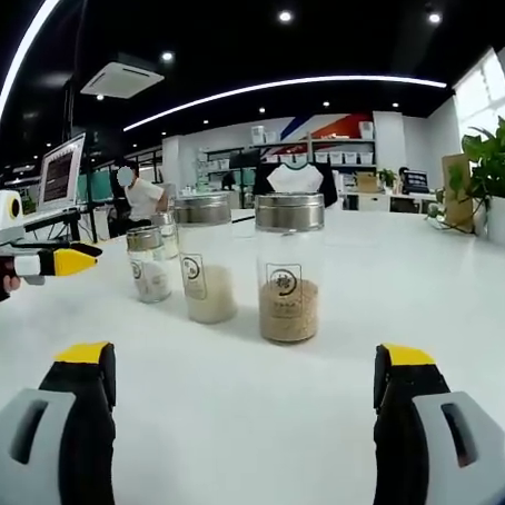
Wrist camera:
If a strip of tape covers one side edge of the picture far enough to hide the seasoning bottle seen at (144,241) but not the ribbed steel cap seen at (297,211), which edge is it on: right or left?
left
Would pushing the seasoning bottle seen at (144,241) away from the ribbed steel cap seen at (297,211) send it rightward in this image?
no
To stretch a string straight from the camera to one object, which needs the longer string, the ribbed steel cap seen at (297,211) or the seasoning bottle seen at (144,241)?
the seasoning bottle
Were the two exactly the same model, which would appear tinier in this gripper's view, the seasoning bottle seen at (144,241) or the ribbed steel cap seen at (297,211)?
the seasoning bottle
